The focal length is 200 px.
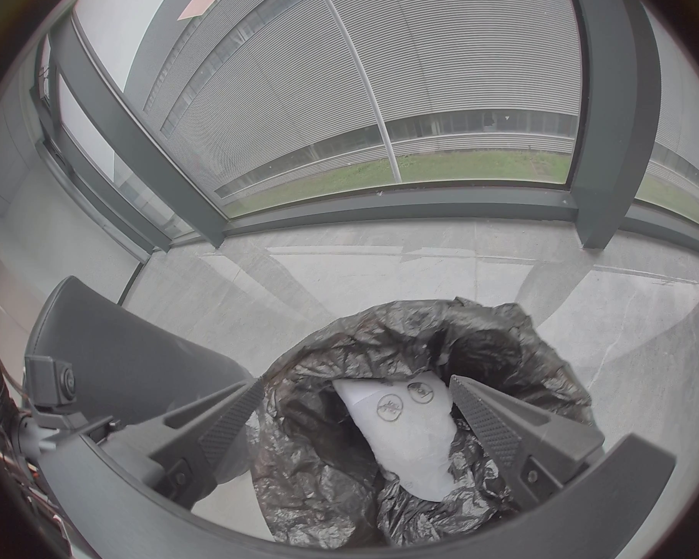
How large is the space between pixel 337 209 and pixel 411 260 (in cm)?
29.1

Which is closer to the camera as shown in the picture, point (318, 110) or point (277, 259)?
point (318, 110)

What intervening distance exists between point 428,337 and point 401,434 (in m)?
0.080

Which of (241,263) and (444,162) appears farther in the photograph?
(241,263)

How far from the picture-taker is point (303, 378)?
139 mm

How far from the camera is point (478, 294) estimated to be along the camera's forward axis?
0.338 meters

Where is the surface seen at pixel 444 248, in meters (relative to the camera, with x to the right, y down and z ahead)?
(0.214, -0.070, 0.419)

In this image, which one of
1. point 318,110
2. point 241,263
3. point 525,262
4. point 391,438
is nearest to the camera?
point 391,438

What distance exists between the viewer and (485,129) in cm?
31.6

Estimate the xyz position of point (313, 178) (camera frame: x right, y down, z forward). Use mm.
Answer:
(-117, -332, 607)

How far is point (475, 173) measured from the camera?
16.23 inches

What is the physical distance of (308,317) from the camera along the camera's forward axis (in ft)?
1.537

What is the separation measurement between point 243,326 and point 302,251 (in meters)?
0.294

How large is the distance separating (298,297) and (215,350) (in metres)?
0.348

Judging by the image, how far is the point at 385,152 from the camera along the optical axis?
1.513 feet

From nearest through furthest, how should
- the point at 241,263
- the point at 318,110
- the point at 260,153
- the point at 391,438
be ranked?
the point at 391,438
the point at 318,110
the point at 260,153
the point at 241,263

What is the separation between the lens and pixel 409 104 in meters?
0.339

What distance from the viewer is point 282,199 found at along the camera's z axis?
73.3 cm

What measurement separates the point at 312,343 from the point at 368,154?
0.516 m

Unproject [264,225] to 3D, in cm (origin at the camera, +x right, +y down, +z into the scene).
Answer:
(-35.8, -22.8, 78.5)

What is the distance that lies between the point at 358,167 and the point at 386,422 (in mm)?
585

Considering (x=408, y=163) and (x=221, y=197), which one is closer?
(x=408, y=163)

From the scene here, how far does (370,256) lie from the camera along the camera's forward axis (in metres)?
0.494
